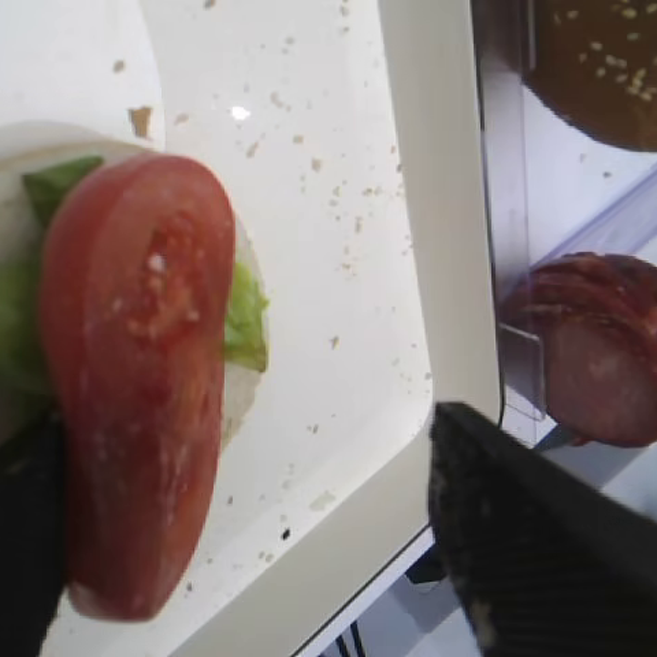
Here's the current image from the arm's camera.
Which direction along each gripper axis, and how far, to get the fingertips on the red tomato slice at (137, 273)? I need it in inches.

0.8 left; 1.3 up; 0.1 forward

